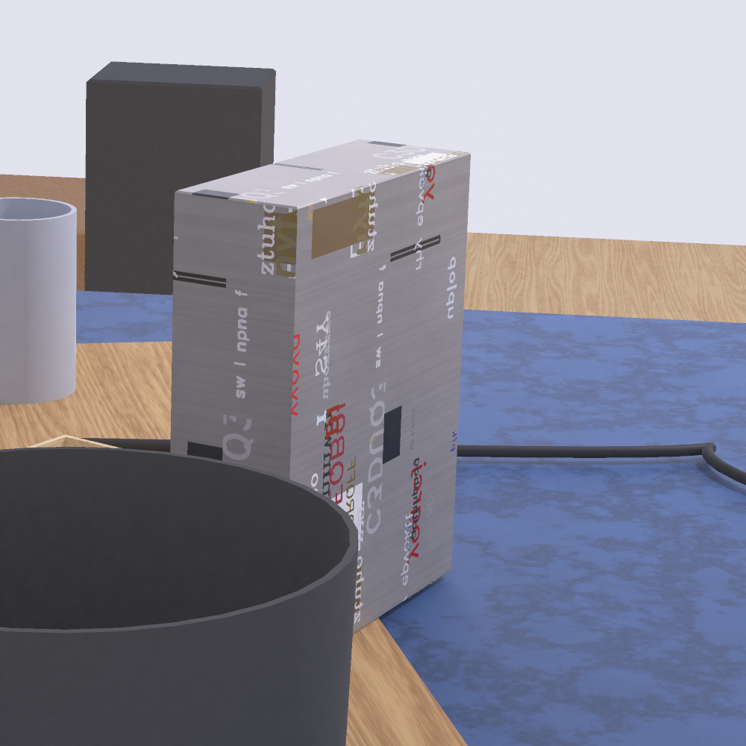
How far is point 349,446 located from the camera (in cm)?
106.3

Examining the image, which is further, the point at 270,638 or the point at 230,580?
the point at 230,580

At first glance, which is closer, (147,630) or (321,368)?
(147,630)

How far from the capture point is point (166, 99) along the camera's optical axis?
3.316 metres

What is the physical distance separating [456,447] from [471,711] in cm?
17.6

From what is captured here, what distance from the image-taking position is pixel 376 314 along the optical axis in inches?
42.01

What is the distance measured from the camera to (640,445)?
1407 millimetres

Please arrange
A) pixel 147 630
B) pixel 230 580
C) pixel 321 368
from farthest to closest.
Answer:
pixel 321 368, pixel 230 580, pixel 147 630

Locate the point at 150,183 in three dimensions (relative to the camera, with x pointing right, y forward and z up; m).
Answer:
(-0.299, 3.346, 0.254)

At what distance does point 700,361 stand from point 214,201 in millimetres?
656

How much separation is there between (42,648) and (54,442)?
1.737 ft

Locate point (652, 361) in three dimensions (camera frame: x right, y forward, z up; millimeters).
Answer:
(179, 1595, 7)

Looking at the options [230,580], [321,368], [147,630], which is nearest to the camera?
[147,630]

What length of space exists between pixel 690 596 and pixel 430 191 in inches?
9.14

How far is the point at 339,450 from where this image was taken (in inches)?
41.51

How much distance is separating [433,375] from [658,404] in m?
0.392

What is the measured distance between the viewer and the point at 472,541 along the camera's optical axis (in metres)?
1.232

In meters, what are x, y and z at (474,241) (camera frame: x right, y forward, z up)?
(0.231, 5.693, 0.301)

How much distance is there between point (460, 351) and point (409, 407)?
0.054m

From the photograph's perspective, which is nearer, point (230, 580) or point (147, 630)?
point (147, 630)

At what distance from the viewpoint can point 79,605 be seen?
968 millimetres

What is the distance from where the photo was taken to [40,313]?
1426mm

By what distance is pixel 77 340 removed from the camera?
5.228 feet
